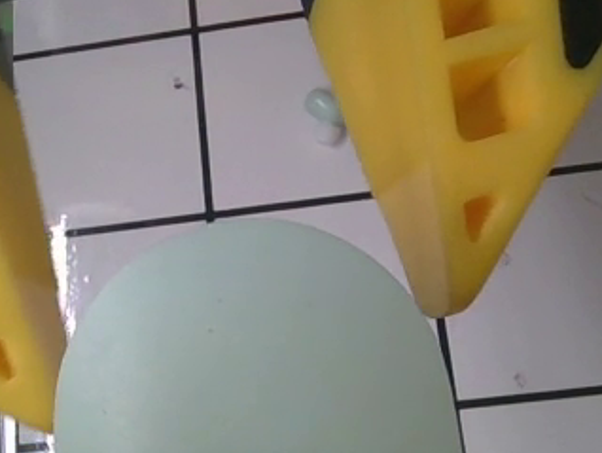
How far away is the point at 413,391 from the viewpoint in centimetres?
7.2

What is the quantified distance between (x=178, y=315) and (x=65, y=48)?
349 mm

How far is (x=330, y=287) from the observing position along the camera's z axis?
7.4 centimetres

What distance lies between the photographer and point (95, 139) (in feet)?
1.22

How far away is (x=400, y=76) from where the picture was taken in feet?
0.32

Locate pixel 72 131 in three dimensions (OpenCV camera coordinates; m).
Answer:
(-0.116, -0.048, 0.374)

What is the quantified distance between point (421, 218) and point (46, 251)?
0.167ft

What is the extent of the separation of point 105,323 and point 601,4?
0.07 meters

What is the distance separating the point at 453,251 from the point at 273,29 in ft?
1.00

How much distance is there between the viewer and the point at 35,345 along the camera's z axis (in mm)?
87

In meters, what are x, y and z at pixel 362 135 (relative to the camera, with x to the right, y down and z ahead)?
(0.010, -0.014, 0.119)

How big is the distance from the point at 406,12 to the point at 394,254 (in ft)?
0.87

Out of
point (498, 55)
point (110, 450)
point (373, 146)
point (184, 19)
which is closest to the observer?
point (110, 450)

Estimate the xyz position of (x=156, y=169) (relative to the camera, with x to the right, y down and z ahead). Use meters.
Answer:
(-0.072, -0.028, 0.366)

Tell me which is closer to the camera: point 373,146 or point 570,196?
point 373,146

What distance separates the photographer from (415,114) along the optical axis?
0.09 metres

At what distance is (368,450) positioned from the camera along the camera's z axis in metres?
0.07

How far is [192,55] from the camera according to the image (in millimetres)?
381

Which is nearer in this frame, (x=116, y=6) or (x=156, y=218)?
(x=156, y=218)

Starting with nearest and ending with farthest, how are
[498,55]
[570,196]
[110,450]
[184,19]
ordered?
[110,450] < [498,55] < [570,196] < [184,19]

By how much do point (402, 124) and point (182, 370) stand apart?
47 millimetres

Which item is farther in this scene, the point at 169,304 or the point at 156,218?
the point at 156,218

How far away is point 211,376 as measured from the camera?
7.1 centimetres
